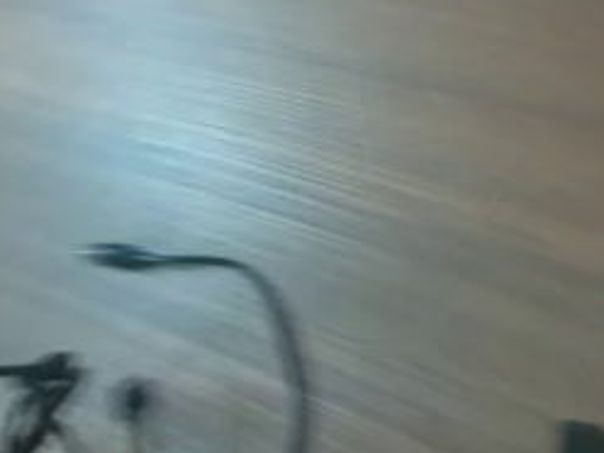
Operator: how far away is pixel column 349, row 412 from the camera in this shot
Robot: Pixel column 349, row 412 sits about 32.0 centimetres away.
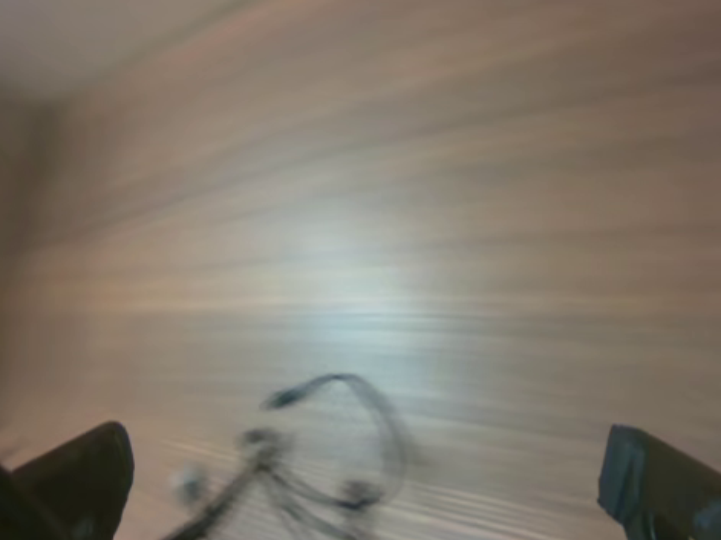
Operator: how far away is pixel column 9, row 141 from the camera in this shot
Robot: Pixel column 9, row 141 sits about 86.4 centimetres away.
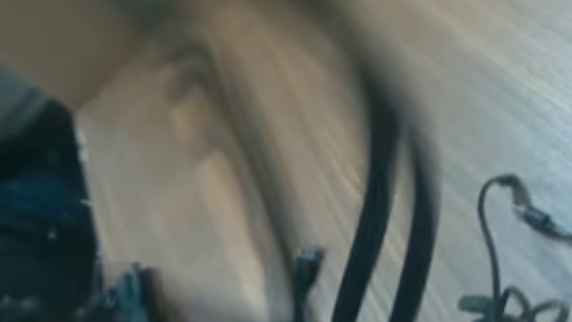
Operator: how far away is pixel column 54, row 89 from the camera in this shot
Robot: Pixel column 54, row 89 sits about 96.6 centimetres away.
